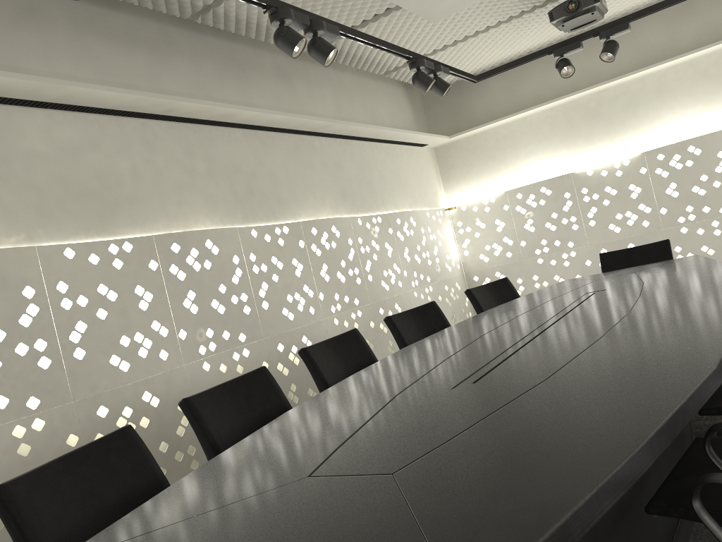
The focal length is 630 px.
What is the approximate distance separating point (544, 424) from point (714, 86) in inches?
191

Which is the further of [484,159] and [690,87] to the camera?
[484,159]

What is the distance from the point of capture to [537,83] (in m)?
5.62

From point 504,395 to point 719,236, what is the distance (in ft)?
14.3

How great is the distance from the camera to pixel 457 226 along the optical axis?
6043mm

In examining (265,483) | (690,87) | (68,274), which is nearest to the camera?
(265,483)

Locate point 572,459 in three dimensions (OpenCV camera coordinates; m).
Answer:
(0.31, 0.27, 0.91)

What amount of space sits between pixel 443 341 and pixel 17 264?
1697 millimetres

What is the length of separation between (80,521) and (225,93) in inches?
116

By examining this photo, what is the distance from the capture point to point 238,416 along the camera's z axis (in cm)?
198

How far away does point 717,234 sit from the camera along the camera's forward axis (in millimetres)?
5033

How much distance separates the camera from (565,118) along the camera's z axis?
5531mm

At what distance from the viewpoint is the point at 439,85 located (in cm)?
363

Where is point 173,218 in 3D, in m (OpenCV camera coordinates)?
(-0.98, -0.27, 3.25)

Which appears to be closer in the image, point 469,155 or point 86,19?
point 86,19

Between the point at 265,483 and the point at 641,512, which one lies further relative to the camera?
the point at 641,512

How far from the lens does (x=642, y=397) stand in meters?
1.12

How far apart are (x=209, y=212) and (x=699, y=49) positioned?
12.7 ft

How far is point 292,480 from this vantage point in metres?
1.13

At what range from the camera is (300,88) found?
4.48 meters

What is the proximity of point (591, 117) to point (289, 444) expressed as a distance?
16.0ft

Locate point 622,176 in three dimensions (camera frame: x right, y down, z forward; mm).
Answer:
(2189, -787, 5225)

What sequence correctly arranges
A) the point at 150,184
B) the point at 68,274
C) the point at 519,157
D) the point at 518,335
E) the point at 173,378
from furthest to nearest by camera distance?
the point at 519,157, the point at 150,184, the point at 173,378, the point at 68,274, the point at 518,335
